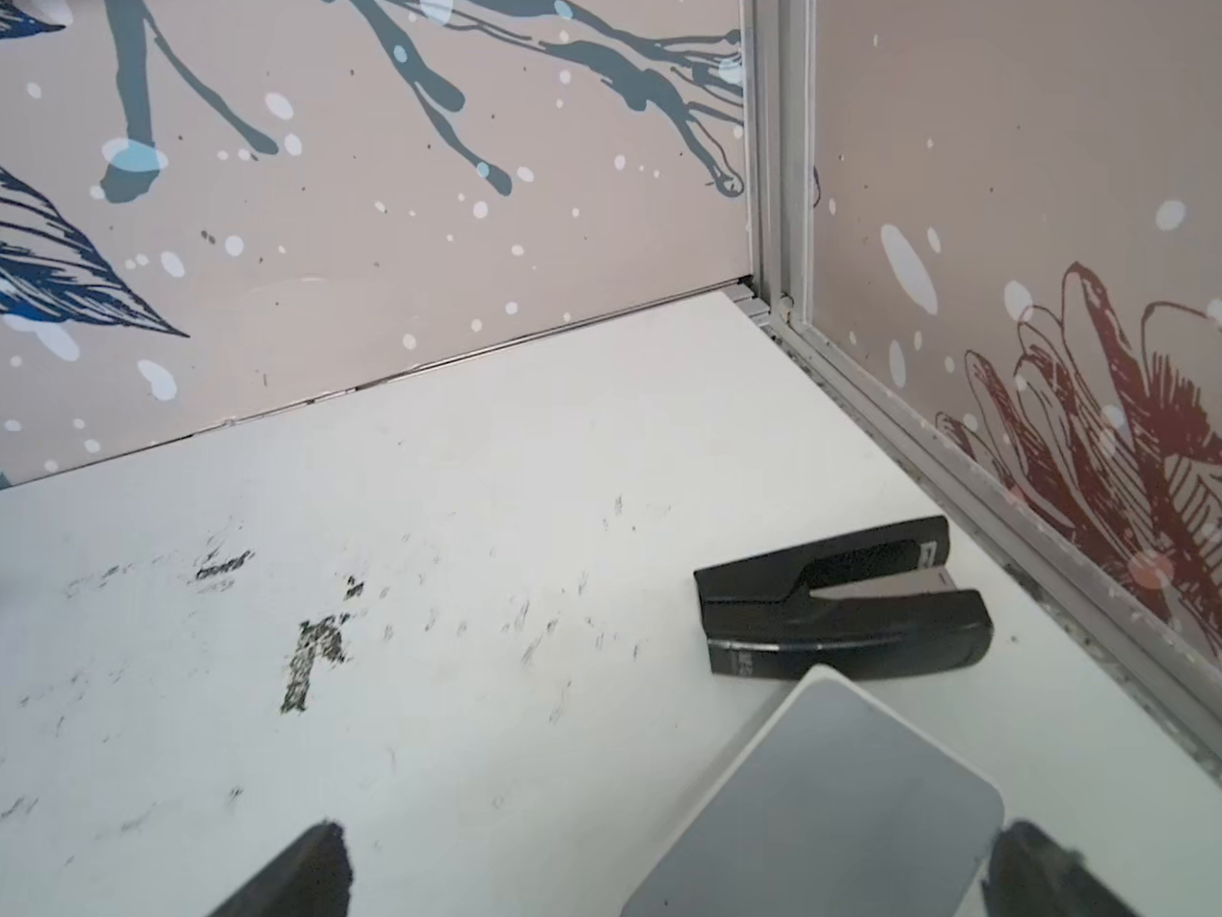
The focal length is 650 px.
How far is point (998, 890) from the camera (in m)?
0.09
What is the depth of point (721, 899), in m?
0.17
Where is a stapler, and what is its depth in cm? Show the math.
Pixel: (842, 615)
Endpoints: (706, 640), (958, 589)
Apparent size = sqrt((958 - 706)**2 + (640 - 589)**2) = 257 px
Real size ~ 9.2 cm
Depth = focal length * real size / apparent size = 650 * 9.2 / 257 = 23.3 cm
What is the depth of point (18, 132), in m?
0.36
